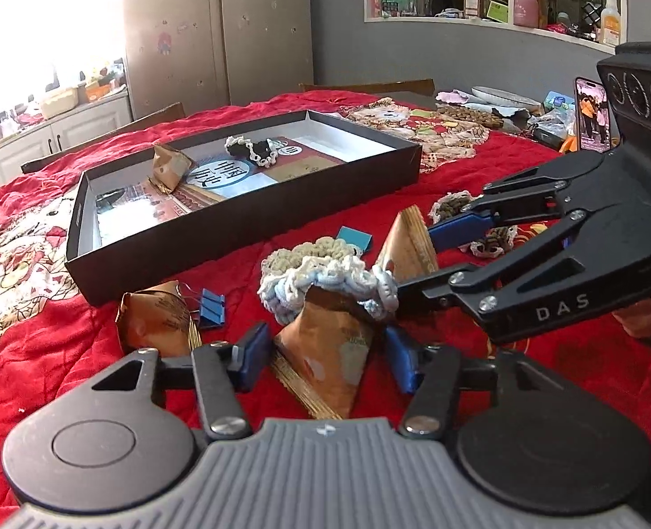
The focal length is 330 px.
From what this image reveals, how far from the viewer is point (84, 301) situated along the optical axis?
19.4 centimetres

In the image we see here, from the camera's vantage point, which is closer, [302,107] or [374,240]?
[374,240]

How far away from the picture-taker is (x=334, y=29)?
4.379 feet

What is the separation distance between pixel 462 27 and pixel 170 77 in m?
1.179

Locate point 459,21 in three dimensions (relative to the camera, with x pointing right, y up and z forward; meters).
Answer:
(0.460, 0.826, 0.844)

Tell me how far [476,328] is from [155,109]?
148.7 centimetres

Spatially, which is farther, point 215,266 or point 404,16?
point 404,16

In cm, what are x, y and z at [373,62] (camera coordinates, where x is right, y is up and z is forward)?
(21.1, 88.3, 125.2)

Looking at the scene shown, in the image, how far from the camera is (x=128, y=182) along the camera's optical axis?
0.337m

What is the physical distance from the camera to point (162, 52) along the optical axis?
107.0 centimetres

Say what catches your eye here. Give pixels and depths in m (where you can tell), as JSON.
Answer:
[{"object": "blue binder clip", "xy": [211, 307], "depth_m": 0.188}, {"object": "blue-white crochet band", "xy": [331, 283]}, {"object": "phone", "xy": [592, 113], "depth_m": 0.370}, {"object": "black shallow box", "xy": [242, 229], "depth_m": 0.235}]

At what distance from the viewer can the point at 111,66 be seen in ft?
4.387

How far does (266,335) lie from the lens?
132 mm

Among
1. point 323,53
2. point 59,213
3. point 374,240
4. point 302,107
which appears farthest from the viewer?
point 323,53

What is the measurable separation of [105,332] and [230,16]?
1.519 metres

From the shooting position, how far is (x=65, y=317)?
182mm

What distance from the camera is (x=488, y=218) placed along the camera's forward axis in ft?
0.576

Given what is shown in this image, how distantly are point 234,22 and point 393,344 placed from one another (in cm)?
158.7
